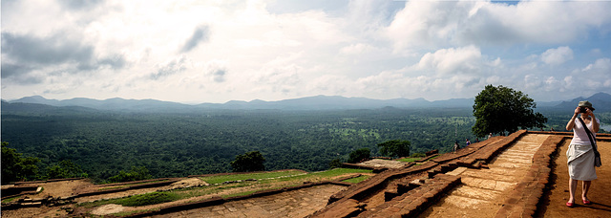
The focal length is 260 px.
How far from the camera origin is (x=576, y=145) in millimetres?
3979

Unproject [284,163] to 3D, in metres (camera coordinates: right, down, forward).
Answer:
(-5.26, 13.21, 63.84)

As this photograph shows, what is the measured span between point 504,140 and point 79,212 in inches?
675

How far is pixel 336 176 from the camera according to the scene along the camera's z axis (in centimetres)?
1393

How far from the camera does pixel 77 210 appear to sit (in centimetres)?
867

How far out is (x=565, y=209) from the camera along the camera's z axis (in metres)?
3.79

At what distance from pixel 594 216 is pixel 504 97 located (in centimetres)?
2470

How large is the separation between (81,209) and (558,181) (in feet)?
43.5

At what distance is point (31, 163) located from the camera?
23.8 m

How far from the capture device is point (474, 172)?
664 centimetres

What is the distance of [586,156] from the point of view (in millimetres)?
3873

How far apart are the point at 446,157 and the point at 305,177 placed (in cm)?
705

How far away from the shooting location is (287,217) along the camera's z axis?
7.52 m

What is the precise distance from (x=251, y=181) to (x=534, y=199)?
39.7 ft

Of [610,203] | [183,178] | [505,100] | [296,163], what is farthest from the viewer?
[296,163]

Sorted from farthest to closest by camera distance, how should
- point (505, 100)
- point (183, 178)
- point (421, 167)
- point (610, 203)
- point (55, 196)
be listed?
1. point (505, 100)
2. point (183, 178)
3. point (55, 196)
4. point (421, 167)
5. point (610, 203)

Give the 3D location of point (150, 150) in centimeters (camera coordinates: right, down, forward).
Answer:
(-4519, 1210, 7594)

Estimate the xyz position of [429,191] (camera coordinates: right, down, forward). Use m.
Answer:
(2.31, 1.54, 4.88)

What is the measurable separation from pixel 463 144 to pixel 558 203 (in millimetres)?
73464

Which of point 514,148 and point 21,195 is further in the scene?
point 21,195

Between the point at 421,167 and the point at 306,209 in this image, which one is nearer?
the point at 306,209

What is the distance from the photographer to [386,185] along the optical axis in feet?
26.8
